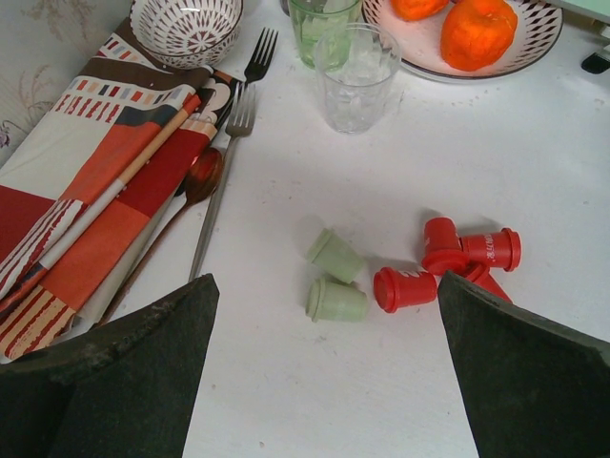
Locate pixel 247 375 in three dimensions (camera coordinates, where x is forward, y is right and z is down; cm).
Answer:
(29.2, -4.6, 11.3)

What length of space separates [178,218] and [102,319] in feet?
0.344

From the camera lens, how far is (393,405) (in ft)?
0.922

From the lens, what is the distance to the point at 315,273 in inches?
12.63

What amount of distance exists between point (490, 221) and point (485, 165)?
0.058 metres

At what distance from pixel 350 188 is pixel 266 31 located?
0.702 ft

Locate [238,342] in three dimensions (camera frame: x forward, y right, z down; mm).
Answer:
(301, -54, 90)

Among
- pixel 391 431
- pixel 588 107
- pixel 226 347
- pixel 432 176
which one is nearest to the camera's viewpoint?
pixel 391 431

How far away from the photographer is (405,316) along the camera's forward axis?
12.02 inches

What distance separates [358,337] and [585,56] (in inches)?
15.26

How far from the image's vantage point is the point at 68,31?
0.390 meters

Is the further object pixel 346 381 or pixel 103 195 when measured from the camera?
pixel 103 195

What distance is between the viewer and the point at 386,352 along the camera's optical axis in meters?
0.295

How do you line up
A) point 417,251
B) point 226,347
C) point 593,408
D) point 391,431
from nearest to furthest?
point 593,408, point 391,431, point 226,347, point 417,251

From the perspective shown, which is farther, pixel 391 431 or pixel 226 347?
pixel 226 347

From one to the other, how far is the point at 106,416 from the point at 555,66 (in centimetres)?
49.2

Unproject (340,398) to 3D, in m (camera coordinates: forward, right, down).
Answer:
(0.284, 0.027, 0.128)

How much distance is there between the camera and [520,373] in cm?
8.5

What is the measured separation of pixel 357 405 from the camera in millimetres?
282

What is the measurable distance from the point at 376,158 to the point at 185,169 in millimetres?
179

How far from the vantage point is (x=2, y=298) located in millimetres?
274

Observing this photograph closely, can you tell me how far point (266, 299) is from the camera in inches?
12.35

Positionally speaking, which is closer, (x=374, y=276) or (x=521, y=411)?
(x=521, y=411)
